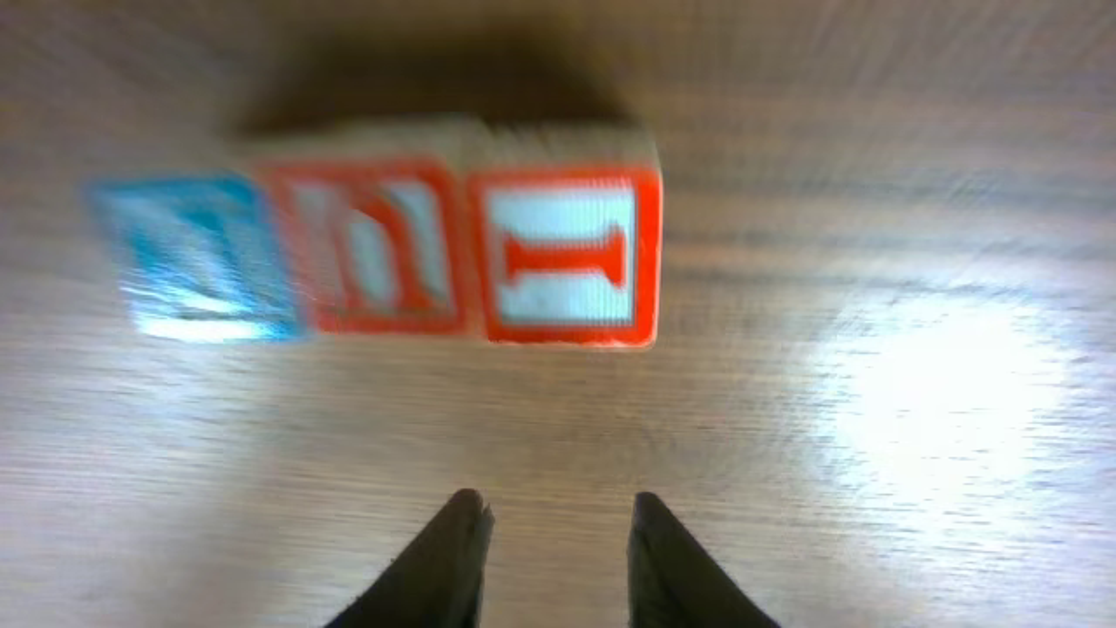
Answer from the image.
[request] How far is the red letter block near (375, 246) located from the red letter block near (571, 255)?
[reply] Around 3.2 centimeters.
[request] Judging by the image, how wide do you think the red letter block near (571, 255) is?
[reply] Around 2.8 centimeters.
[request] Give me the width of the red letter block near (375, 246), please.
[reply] Around 2.9 centimeters.
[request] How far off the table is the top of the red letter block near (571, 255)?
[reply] Around 3.1 centimeters.
